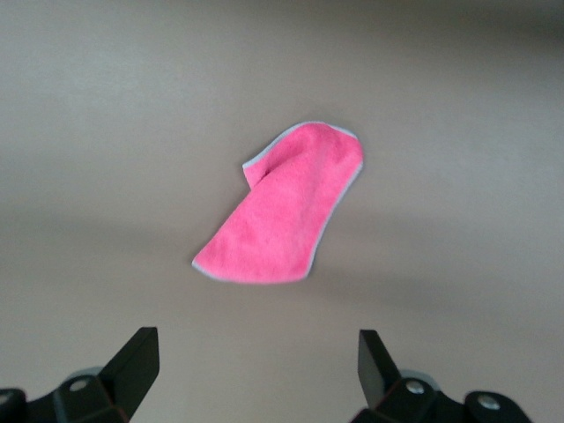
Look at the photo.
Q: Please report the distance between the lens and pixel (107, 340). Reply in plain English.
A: I'd estimate 46.9 centimeters.
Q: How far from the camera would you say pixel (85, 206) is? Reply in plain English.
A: It's roughly 43.4 centimeters from the lens.
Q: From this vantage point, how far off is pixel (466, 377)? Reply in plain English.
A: I'd say 49.4 centimeters.
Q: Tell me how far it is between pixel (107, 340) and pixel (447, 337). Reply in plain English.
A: Roughly 47.6 centimeters in a straight line.
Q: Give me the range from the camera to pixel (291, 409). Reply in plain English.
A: Roughly 49.6 centimeters.
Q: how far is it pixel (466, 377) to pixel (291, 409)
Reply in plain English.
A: Roughly 26.1 centimeters.
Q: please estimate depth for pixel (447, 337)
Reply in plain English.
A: Depth: 48.2 centimeters.
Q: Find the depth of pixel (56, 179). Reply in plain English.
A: Around 42.6 centimeters.
